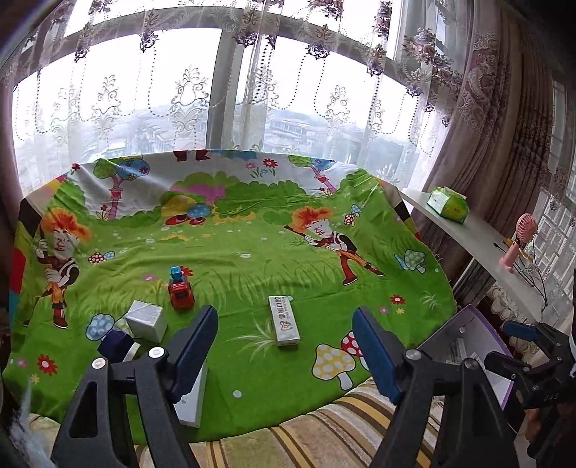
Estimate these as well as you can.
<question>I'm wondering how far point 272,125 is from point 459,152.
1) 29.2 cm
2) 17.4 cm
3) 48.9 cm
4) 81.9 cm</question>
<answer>4)</answer>
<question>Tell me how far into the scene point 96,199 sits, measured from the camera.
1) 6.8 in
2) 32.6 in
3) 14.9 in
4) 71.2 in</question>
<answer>3)</answer>
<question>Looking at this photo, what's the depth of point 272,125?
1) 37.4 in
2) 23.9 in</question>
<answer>2)</answer>
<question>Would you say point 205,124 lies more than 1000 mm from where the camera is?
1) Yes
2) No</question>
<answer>2)</answer>
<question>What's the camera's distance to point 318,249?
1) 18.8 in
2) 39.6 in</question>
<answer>1)</answer>
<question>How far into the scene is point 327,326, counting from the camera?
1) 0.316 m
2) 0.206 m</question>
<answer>1)</answer>
